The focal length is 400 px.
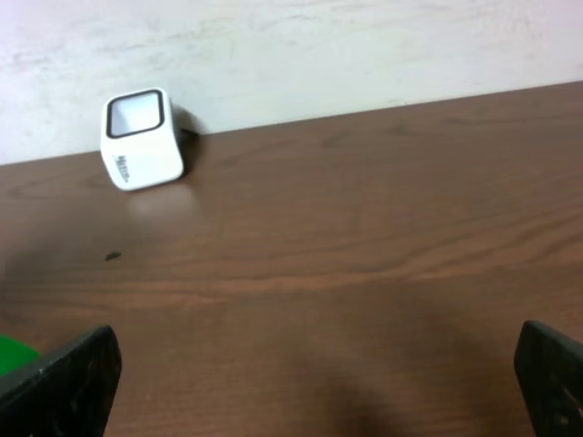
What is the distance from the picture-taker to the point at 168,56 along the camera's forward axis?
0.546 meters

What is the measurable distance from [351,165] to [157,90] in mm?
279

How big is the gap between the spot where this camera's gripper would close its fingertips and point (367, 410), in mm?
157

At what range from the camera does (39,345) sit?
321 mm

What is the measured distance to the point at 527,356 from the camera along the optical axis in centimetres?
8.8

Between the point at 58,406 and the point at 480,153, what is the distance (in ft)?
1.460

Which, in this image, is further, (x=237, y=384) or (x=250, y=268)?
(x=250, y=268)

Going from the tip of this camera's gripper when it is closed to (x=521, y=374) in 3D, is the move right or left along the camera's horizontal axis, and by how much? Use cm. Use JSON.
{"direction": "right", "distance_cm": 5.0}

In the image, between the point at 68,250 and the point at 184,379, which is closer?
the point at 184,379

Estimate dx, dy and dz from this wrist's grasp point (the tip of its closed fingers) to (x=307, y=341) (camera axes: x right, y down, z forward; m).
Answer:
(0.007, 0.051, 0.178)

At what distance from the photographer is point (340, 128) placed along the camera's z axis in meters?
0.538

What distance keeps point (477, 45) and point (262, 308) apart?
1.500 ft

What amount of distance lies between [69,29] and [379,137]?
0.434m

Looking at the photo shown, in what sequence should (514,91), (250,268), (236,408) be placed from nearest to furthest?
(236,408), (250,268), (514,91)

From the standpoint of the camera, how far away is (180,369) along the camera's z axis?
0.276 m

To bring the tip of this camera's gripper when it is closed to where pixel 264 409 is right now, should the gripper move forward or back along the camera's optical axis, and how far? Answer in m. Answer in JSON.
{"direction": "forward", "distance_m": 0.145}

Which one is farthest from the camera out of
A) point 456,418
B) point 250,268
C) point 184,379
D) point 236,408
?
point 250,268

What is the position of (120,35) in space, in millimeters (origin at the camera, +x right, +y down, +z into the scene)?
(-227, -244, 535)

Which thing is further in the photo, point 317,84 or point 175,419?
point 317,84

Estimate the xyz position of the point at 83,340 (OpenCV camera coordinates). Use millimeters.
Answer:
(-44, 26, 86)

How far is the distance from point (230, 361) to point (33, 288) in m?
0.231

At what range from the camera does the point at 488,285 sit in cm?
27.9

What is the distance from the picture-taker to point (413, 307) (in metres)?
0.277

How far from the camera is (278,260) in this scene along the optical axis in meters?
0.346

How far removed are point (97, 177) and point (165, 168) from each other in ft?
0.429

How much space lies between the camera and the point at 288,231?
1.234 feet

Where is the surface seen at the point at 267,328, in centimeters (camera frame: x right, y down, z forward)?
(-1.7, 8.0, 28.8)
